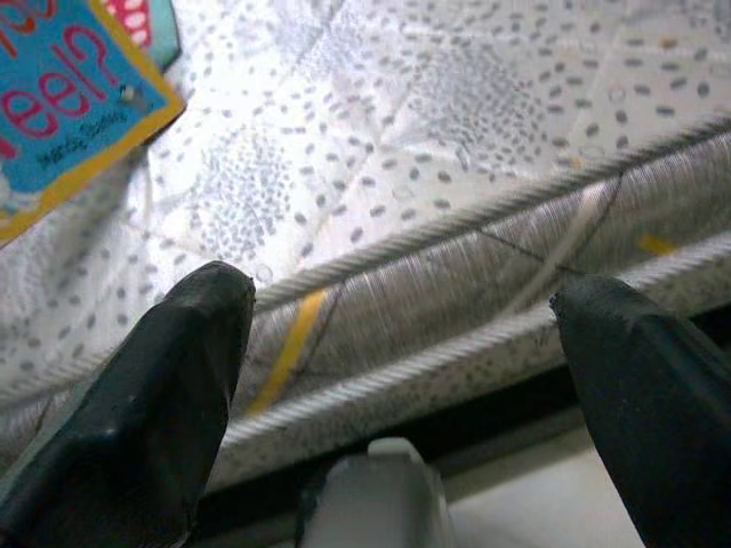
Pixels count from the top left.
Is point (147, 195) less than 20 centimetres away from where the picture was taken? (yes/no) no
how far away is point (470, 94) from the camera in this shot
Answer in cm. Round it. 25 centimetres, roughly.
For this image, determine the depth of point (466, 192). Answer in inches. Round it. Looks like 9 inches.
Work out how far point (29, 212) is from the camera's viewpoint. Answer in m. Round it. It's 0.27 metres away.
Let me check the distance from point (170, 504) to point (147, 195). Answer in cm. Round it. Looks like 24 centimetres.
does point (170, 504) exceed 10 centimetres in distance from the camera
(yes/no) no
